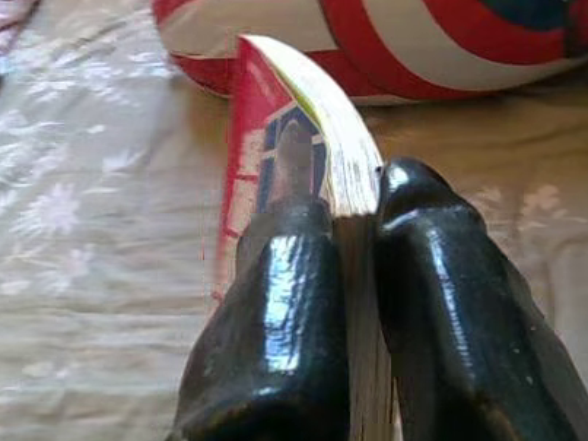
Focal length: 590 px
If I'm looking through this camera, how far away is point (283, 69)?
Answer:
5.9 inches.
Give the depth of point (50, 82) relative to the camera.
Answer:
36.1 inches.
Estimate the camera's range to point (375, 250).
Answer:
3.2 inches.
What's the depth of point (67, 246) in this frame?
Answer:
25.4 inches.
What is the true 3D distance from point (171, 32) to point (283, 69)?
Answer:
25.2 inches.
